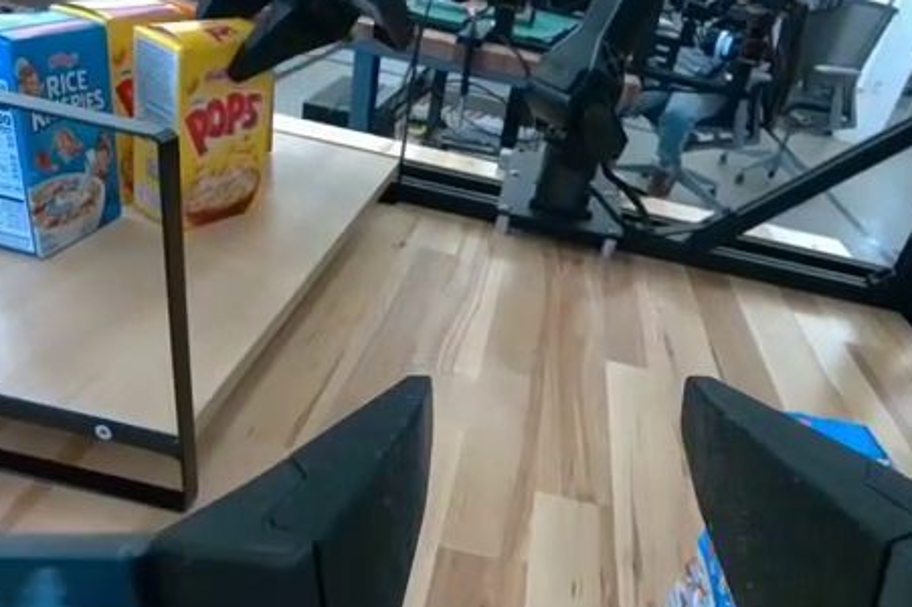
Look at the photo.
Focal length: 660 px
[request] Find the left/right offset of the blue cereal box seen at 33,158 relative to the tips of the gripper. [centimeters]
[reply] 26.5 cm to the left.
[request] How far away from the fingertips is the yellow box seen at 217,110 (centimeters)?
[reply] 39.0 cm.
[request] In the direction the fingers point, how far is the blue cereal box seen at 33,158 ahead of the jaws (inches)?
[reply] 10.0 in.
